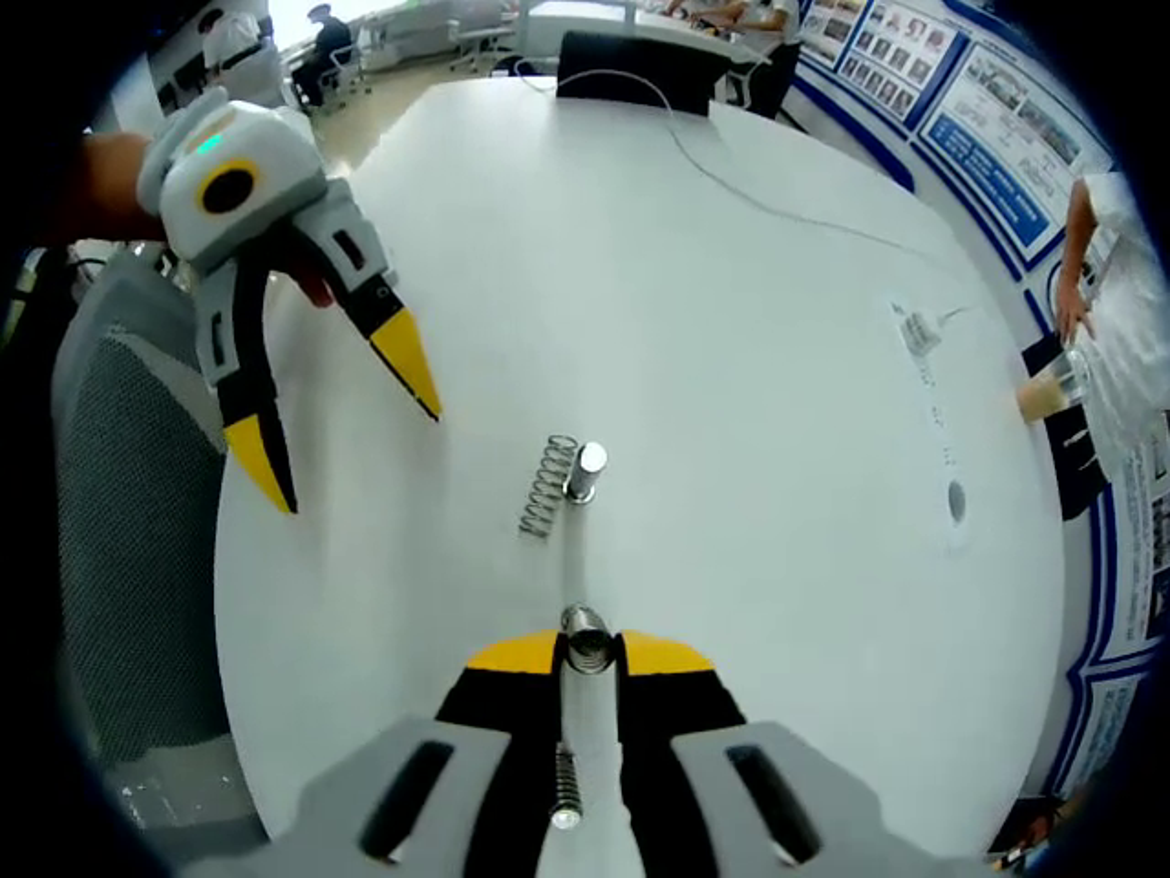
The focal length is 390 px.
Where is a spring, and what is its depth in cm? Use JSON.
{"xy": [545, 492], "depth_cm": 19.7}
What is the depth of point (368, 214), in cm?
25.3
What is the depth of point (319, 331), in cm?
21.2
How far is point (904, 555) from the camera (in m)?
0.214
